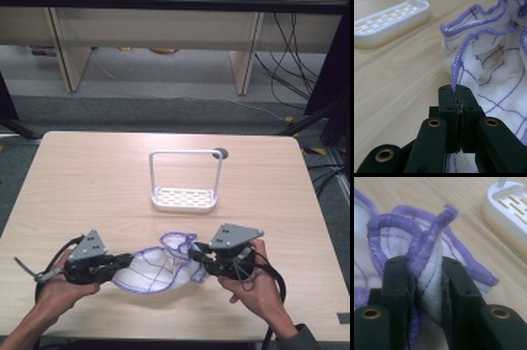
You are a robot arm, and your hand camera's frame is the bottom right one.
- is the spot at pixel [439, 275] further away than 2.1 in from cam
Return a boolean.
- true
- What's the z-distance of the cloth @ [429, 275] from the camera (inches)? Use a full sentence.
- The depth of the cloth @ [429, 275] is 3.6 in.
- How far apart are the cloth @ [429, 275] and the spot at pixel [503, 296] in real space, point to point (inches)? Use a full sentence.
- The 3D distance between the cloth @ [429, 275] and the spot at pixel [503, 296] comes to 6.1 in.
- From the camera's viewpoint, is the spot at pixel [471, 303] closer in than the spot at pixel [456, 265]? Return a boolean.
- true
